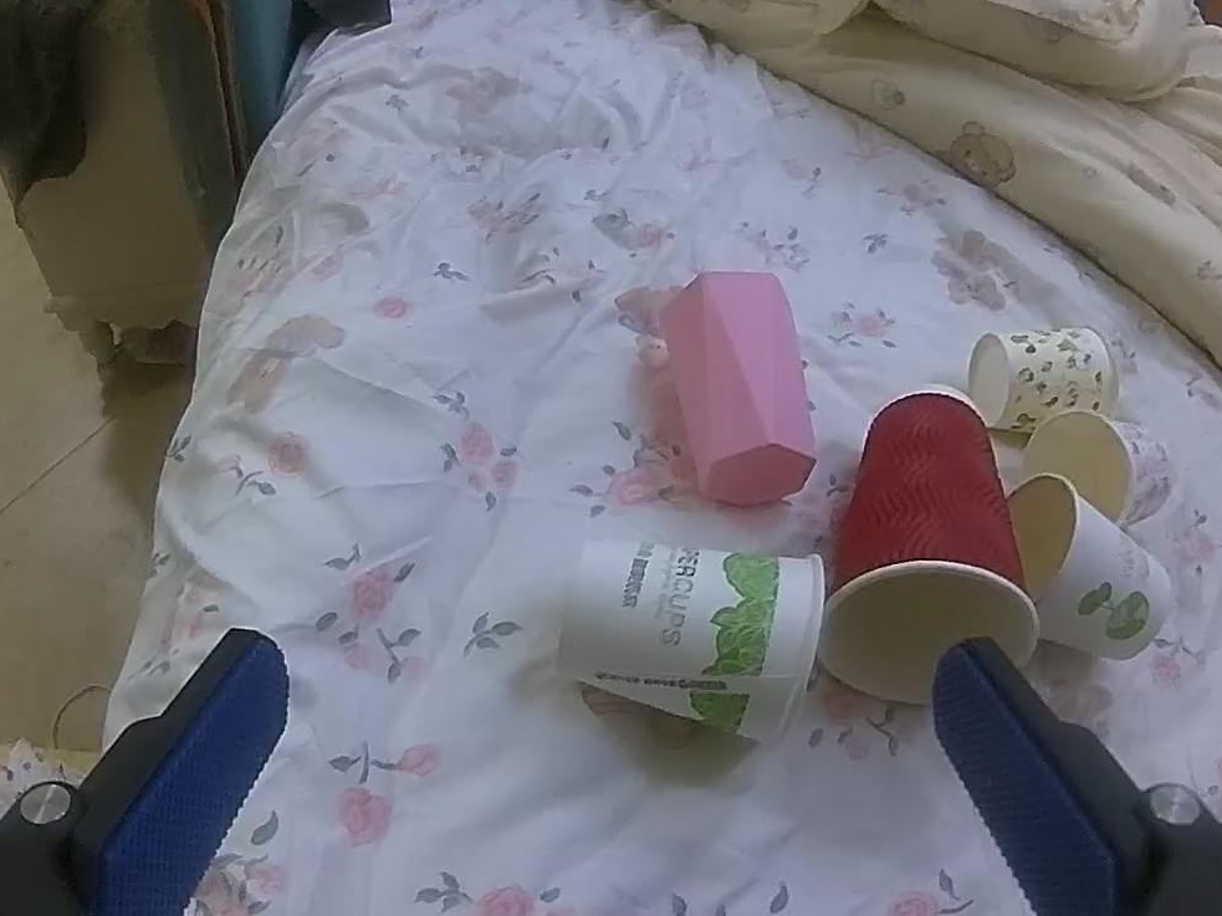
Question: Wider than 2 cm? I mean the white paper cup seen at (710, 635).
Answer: yes

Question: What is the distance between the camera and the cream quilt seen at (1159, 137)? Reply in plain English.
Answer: The cream quilt seen at (1159, 137) appears at a camera distance of 55.8 cm.

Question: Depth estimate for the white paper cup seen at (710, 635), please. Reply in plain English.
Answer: The depth of the white paper cup seen at (710, 635) is 23.6 cm.

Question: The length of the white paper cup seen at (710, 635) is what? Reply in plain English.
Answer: End to end, the white paper cup seen at (710, 635) spans about 8.2 cm.

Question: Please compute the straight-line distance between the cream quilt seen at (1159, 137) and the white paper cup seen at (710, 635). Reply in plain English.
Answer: The distance separating the cream quilt seen at (1159, 137) and the white paper cup seen at (710, 635) is roughly 68.3 cm.

